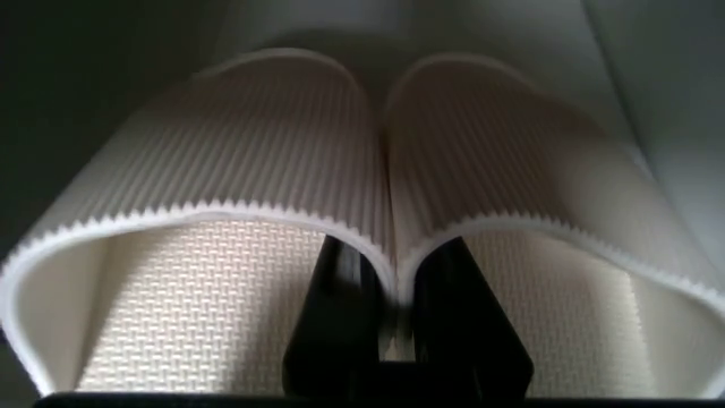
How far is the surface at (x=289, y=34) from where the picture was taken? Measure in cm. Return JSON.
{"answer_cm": 23.5}
